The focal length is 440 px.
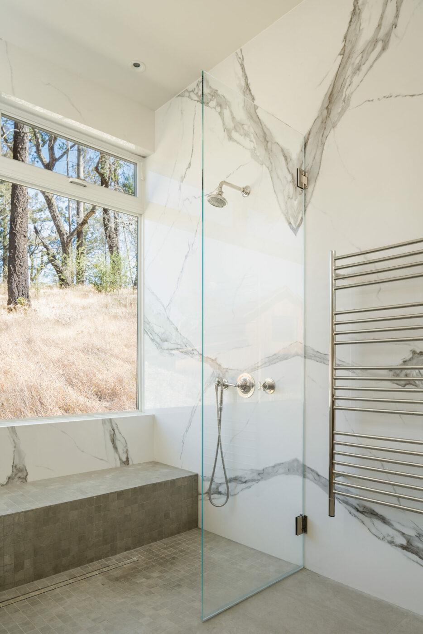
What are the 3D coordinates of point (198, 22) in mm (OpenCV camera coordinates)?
(-74, -1629, 2443)

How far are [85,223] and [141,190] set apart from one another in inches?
22.0

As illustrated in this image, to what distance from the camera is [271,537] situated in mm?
2000

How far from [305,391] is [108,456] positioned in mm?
1409

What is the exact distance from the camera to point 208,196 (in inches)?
69.2

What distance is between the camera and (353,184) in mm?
2076

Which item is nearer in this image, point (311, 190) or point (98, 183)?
point (311, 190)

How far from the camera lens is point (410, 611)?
177 centimetres

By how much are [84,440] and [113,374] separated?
1.66 feet

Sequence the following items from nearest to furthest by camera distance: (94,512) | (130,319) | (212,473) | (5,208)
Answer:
(212,473) < (94,512) < (5,208) < (130,319)

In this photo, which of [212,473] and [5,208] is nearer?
[212,473]

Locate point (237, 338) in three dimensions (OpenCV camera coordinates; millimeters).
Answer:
(112, 89, 1872)

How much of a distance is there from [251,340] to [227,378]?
8.4 inches

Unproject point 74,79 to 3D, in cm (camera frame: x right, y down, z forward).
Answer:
(-88, -153, 284)

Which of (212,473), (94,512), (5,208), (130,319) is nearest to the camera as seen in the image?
(212,473)

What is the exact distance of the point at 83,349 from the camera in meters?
2.92

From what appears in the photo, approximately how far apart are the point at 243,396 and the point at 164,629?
0.93m

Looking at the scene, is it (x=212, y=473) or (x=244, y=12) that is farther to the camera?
(x=244, y=12)

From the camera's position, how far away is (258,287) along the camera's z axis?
1.99 m

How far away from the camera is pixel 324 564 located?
2.08m

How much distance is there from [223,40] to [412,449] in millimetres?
2421

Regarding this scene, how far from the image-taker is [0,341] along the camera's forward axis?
2566 mm

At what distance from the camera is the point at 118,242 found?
319cm
